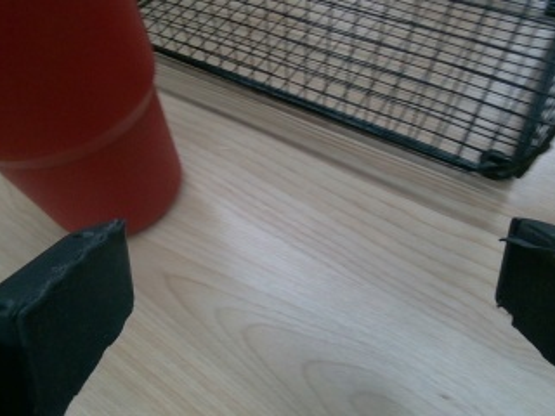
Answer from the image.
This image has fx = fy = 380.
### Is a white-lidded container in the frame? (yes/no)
No

### Give a pixel on a red cup, and its distance along the optical axis in centimetres.
(63, 111), 12.2 cm

